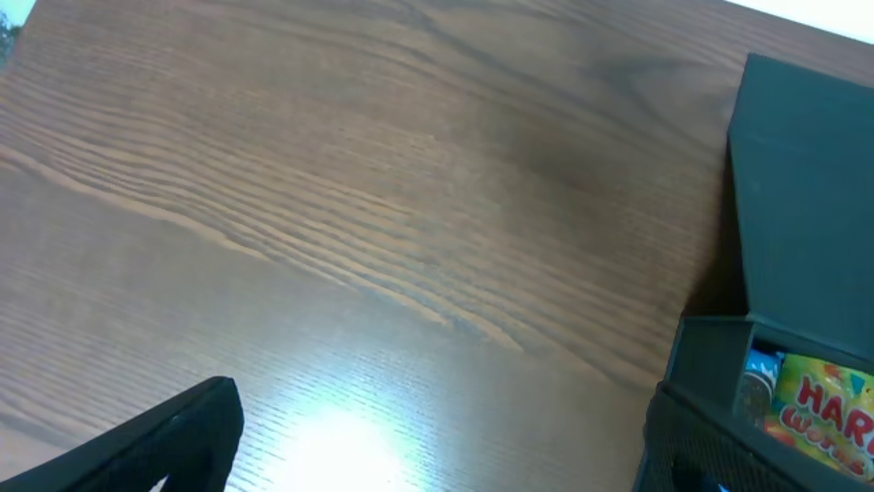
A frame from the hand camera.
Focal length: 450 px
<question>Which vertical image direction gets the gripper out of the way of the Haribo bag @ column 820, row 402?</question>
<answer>Up.</answer>
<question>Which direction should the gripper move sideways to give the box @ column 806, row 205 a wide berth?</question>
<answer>Left.</answer>
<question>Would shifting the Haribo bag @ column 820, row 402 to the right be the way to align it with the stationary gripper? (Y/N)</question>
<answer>N.</answer>
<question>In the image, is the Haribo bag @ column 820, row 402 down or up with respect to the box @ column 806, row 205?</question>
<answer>Down.</answer>
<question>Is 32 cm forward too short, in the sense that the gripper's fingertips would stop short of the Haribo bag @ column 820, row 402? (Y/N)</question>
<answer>N.</answer>
